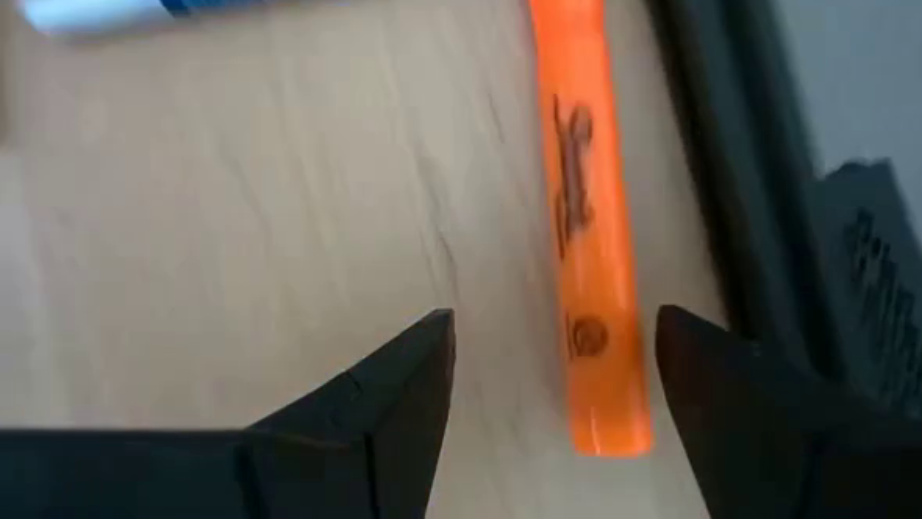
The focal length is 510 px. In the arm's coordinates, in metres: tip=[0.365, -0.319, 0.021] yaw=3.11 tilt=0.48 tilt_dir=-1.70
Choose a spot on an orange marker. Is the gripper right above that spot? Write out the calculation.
Orange marker: at (589, 213)
Spot straight below the gripper: (541, 323)
Gap right in the picture ≈ 0.009 m
Gap up in the picture ≈ 0.025 m
Picture right, in the arm's axes = (cos(yaw), sin(yaw)) = (cos(3.11), sin(3.11)) = (-1.000, 0.032)
Picture up, in the arm's axes = (-sin(yaw), cos(yaw)) = (-0.032, -1.000)
Move = gap right × picture right + gap up × picture up = 0.009 × (-1.000, 0.032) + 0.025 × (-0.032, -1.000) = (-0.010, -0.025) m
New position = tip + move = (0.365, -0.319) + (-0.010, -0.025) = (0.355, -0.344) m
Length of the move = √((-0.010)² + (-0.025)²) = 0.027 m
Lined up (within 0.02 m)? 0.027 ≥ 0.02, so no
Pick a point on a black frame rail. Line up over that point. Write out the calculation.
Black frame rail: at (735, 191)
Spot straight below the gripper: (541, 323)
Gap right in the picture ≈ 0.044 m
Gap up in the picture ≈ 0.031 m
Picture right, in the arm's axes = (cos(yaw), sin(yaw)) = (cos(3.11), sin(3.11)) = (-1.000, 0.032)
Picture up, in the arm's axes = (-sin(yaw), cos(yaw)) = (-0.032, -1.000)
Move = gap right × picture right + gap up × picture up = 0.044 × (-1.000, 0.032) + 0.031 × (-0.032, -1.000) = (-0.045, -0.030) m
New position = tip + move = (0.365, -0.319) + (-0.045, -0.030) = (0.320, -0.349) m
Length of the move = √((-0.045)² + (-0.030)²) = 0.054 m
Lined up before the move (within 0.02 m)? 0.054 ≥ 0.02, so no
